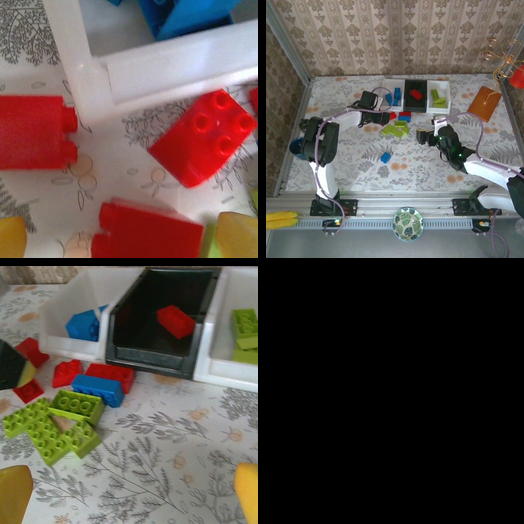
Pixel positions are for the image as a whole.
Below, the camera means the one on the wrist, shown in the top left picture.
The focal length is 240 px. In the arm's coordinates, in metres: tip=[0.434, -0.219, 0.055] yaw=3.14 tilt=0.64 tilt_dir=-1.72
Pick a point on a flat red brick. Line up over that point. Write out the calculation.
Flat red brick: at (148, 252)
Going straight down, the gripper lands at: (119, 225)
Error right in the image ≈ 0.011 m
Error up in the image ≈ -0.011 m
Image right, in the arm's axes = (cos(yaw), sin(yaw)) = (cos(3.14), sin(3.14)) = (-1.000, 0.002)
Image up, in the arm's axes = (-sin(yaw), cos(yaw)) = (-0.002, -1.000)
Move = error right × image right + error up × image up = 0.011 × (-1.000, 0.002) + (-0.011) × (-0.002, -1.000) = (-0.011, 0.011) m
New position = tip + move = (0.434, -0.219) + (-0.011, 0.011) = (0.423, -0.208) m
Distance to move = √((-0.011)² + 0.011²) = 0.016 m
Already lined up (within 0.02 m)? 0.016 < 0.02, so yes
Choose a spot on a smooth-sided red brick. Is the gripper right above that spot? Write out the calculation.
Smooth-sided red brick: at (17, 133)
Going straight down, the gripper lands at: (119, 225)
Error right in the image ≈ -0.043 m
Error up in the image ≈ 0.038 m
Image right, in the arm's axes = (cos(yaw), sin(yaw)) = (cos(3.14), sin(3.14)) = (-1.000, 0.002)
Image up, in the arm's axes = (-sin(yaw), cos(yaw)) = (-0.002, -1.000)
Move = error right × image right + error up × image up = -0.043 × (-1.000, 0.002) + 0.038 × (-0.002, -1.000) = (0.043, -0.038) m
New position = tip + move = (0.434, -0.219) + (0.043, -0.038) = (0.477, -0.257) m
Distance to move = √(0.043² + (-0.038)²) = 0.057 m
Lined up (within 0.02 m)? 0.057 ≥ 0.02, so no
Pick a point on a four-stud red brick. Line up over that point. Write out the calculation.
Four-stud red brick: at (200, 136)
Going straight down, the gripper lands at: (119, 225)
Error right in the image ≈ 0.041 m
Error up in the image ≈ 0.039 m
Image right, in the arm's axes = (cos(yaw), sin(yaw)) = (cos(3.14), sin(3.14)) = (-1.000, 0.002)
Image up, in the arm's axes = (-sin(yaw), cos(yaw)) = (-0.002, -1.000)
Move = error right × image right + error up × image up = 0.041 × (-1.000, 0.002) + 0.039 × (-0.002, -1.000) = (-0.041, -0.039) m
New position = tip + move = (0.434, -0.219) + (-0.041, -0.039) = (0.393, -0.258) m
Distance to move = √((-0.041)² + (-0.039)²) = 0.057 m
Already lined up (within 0.02 m)? 0.057 ≥ 0.02, so no
